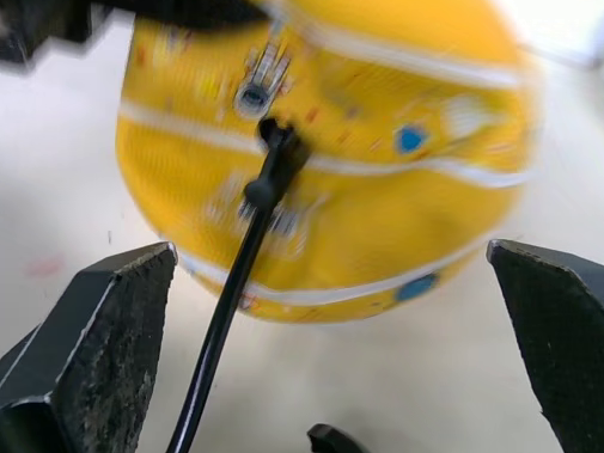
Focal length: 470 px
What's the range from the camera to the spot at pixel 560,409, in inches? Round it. It's 3 in away.
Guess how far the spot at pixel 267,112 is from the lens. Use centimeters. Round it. The camera is 21 cm from the spot at pixel 267,112.
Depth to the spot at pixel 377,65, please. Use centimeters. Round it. Depth: 17 cm.
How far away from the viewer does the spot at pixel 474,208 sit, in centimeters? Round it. It's 16 cm away.
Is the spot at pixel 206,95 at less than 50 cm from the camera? Yes
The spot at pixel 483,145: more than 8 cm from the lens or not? Yes
